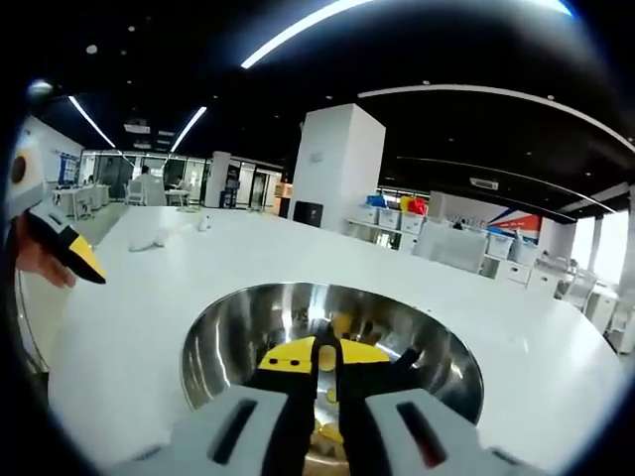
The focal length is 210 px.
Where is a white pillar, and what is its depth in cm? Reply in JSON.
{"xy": [340, 151], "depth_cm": 285.2}
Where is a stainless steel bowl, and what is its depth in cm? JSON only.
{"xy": [259, 317], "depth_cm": 17.0}
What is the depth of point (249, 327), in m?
0.16
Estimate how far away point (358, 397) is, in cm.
5.8
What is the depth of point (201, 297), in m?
0.29
